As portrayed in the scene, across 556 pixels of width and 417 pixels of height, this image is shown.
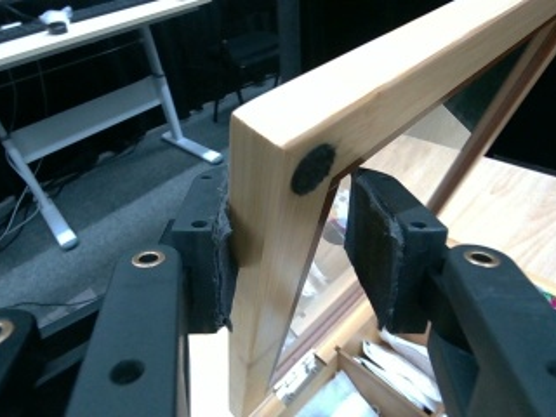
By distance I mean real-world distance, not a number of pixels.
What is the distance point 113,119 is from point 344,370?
1898mm

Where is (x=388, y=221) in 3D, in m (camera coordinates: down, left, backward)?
(0.003, -0.024, -0.084)

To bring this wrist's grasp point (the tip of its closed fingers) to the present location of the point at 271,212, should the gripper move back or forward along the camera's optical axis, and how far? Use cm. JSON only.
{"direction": "back", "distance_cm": 2.9}

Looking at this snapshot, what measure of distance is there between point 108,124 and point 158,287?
6.575 feet

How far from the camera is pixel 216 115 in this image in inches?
90.70

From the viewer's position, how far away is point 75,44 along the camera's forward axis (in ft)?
4.102

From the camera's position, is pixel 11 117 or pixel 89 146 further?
pixel 89 146

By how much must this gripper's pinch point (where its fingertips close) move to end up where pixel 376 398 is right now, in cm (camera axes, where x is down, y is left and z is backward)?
(12.3, -5.8, -13.8)

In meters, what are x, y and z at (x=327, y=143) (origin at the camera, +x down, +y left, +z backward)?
(-0.014, -0.010, -0.081)

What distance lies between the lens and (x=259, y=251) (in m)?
0.091

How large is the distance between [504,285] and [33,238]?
6.194 feet

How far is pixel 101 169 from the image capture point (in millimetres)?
2002

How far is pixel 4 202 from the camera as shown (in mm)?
1782

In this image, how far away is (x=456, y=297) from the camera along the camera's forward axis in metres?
0.069

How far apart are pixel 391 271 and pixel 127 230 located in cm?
163.4

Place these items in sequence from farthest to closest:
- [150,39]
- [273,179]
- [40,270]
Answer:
[150,39], [40,270], [273,179]

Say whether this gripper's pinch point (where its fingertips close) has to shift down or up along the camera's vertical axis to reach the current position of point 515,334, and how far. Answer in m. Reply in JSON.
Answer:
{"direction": "down", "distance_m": 0.016}

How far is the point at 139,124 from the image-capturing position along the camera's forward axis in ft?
7.219

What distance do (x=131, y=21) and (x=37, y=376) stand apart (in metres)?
1.547

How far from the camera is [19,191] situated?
1.784 meters

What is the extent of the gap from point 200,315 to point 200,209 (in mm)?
24

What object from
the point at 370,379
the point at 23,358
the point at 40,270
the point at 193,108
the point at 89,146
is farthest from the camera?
the point at 193,108

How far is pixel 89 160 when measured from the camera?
2028mm

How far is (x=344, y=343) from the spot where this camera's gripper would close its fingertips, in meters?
0.184

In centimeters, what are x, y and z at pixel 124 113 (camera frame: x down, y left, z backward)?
(-48.1, 78.2, -188.8)

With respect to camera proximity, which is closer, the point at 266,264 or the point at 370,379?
the point at 266,264

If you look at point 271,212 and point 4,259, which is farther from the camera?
point 4,259
